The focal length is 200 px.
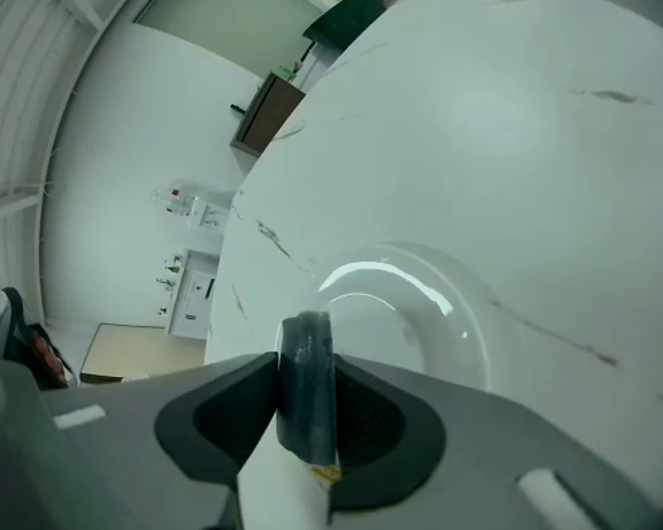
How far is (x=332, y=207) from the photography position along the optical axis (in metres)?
0.190

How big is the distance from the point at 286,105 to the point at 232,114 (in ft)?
2.341

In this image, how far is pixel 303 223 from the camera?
0.725ft

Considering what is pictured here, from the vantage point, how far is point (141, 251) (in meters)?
1.933

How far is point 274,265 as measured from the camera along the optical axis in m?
0.249

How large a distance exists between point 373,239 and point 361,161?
3.28 inches

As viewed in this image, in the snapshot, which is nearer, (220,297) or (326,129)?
(326,129)

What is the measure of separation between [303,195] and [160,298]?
10.520ft

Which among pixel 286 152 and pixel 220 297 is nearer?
pixel 286 152

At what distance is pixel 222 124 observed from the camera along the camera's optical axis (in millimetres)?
1855

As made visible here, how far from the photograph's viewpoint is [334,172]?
0.665ft

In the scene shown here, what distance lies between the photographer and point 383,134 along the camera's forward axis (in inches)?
6.36

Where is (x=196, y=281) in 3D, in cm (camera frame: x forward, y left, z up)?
(212.5, 161.5, -20.8)

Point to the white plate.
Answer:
(420,286)

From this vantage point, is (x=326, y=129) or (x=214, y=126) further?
(x=214, y=126)

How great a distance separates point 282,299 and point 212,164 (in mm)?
2571

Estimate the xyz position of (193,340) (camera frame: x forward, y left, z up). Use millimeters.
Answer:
(2625, 2097, -1195)

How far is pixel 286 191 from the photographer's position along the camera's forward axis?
28.3 cm
